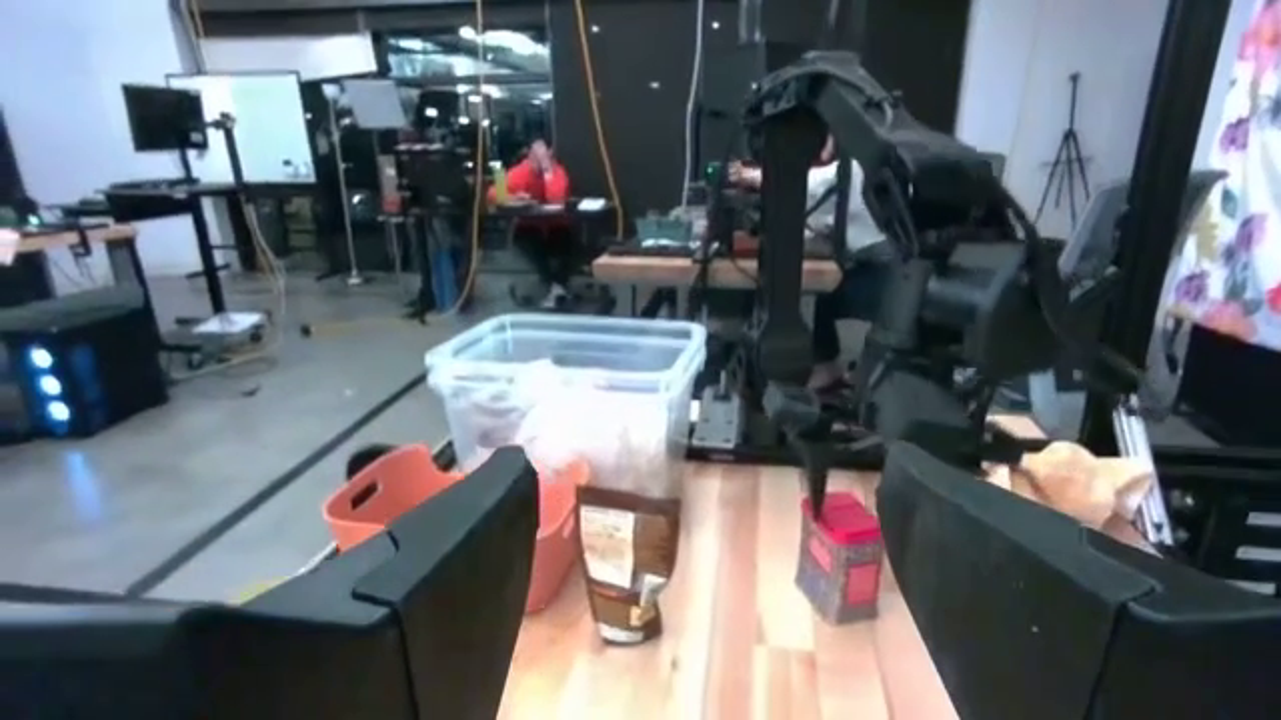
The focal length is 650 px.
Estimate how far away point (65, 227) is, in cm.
311.0
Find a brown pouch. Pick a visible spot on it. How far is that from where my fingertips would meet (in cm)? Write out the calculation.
Where the fingertips would meet: at (706, 480), depth ≈ 11.0 cm
Brown pouch: at (629, 523), depth ≈ 47.8 cm
Forward = object depth - fingertip depth = 47.8 - 11.0 = 36.8 cm
Right of the fingertips ≈ -2.3 cm
Down from the fingertips ≈ 9.6 cm
Straight-line distance = sqrt(forward^2 + right^2 + down^2) = sqrt(36.8^2 + (-2.3)^2 + 9.6^2) = 38.1 cm
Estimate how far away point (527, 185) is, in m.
4.639
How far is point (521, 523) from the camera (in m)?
0.092
